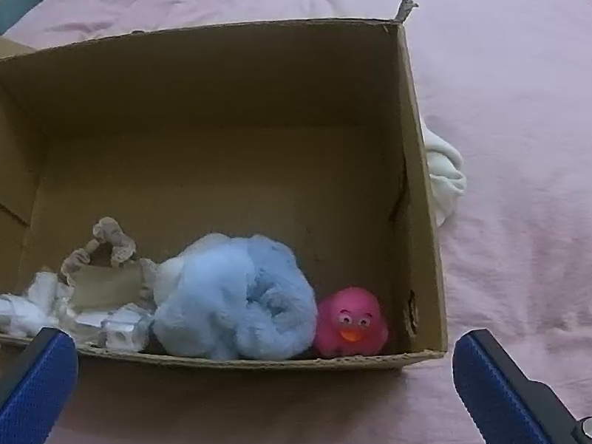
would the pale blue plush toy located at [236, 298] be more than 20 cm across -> Nope
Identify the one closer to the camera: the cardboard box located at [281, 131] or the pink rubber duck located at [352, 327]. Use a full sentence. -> In this photo, of the cardboard box located at [281, 131] and the pink rubber duck located at [352, 327], the one closer to the camera is the pink rubber duck.
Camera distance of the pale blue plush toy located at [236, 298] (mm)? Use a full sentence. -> Seen from the camera, the pale blue plush toy located at [236, 298] lies at a depth of 226 mm.
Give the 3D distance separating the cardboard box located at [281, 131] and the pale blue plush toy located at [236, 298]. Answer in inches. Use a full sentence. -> The vector from the cardboard box located at [281, 131] to the pale blue plush toy located at [236, 298] has a length of 6.0 in.
